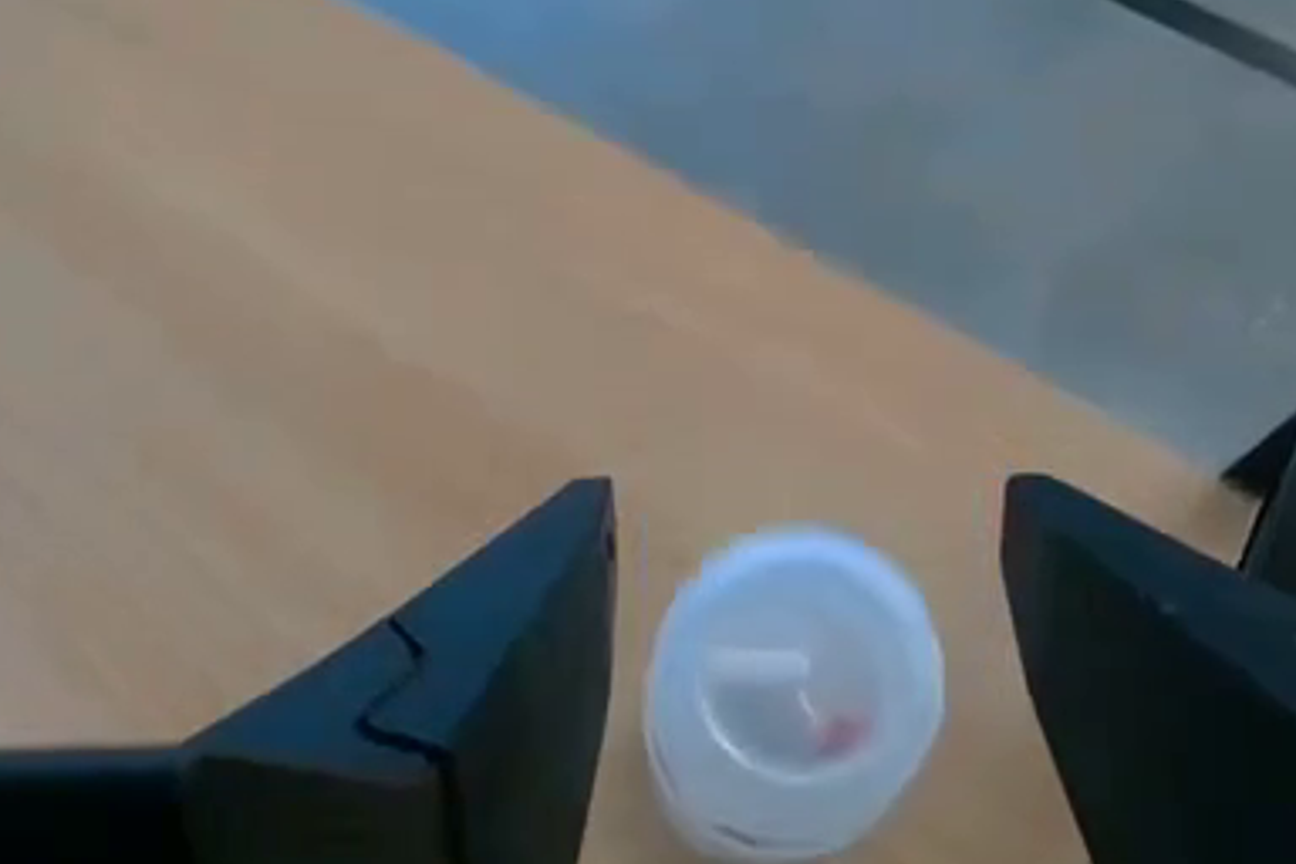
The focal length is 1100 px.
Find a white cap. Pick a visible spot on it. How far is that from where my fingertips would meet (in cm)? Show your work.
Where the fingertips would meet: at (830, 520), depth ≈ 10.9 cm
White cap: at (794, 666), depth ≈ 15.7 cm
Ahead = object depth - fingertip depth = 15.7 - 10.9 = 4.8 cm
Right of the fingertips ≈ 0.0 cm
Down from the fingertips ≈ 2.9 cm
Straight-line distance = √(ahead² + right² + down²) = √(4.8² + 0.0² + 2.9²) = 5.6 cm
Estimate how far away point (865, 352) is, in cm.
20.2
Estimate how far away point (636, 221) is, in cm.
21.3
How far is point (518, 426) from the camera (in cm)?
19.1
